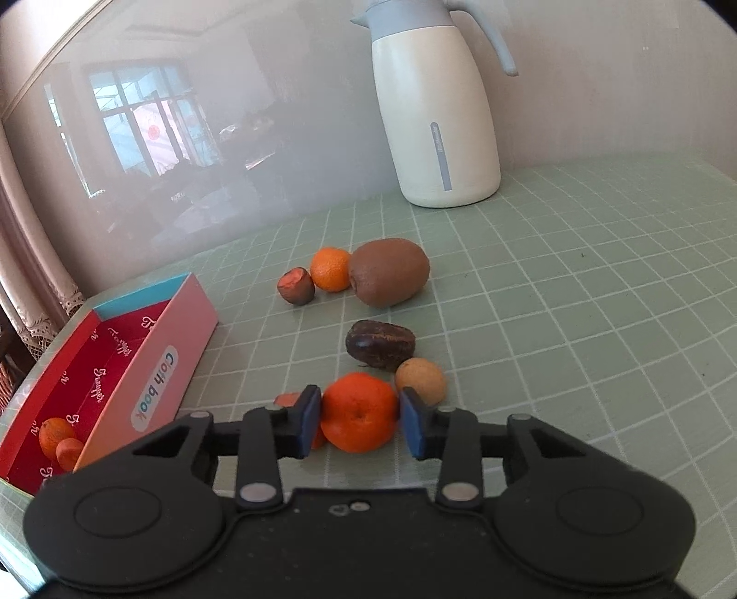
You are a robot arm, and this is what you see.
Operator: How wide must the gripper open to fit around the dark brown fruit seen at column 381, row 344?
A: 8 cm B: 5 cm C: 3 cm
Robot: C
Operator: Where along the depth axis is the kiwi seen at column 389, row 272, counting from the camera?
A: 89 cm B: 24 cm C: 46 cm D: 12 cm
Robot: B
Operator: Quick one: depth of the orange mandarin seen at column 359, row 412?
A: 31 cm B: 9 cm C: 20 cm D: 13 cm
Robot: D
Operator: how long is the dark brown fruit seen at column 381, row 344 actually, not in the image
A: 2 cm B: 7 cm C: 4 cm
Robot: C
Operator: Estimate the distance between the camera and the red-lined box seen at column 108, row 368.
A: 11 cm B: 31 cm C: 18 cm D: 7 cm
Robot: B
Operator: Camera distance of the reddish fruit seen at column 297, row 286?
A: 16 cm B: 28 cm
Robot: B
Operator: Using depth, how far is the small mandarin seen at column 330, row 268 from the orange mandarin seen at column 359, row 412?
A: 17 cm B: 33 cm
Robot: A
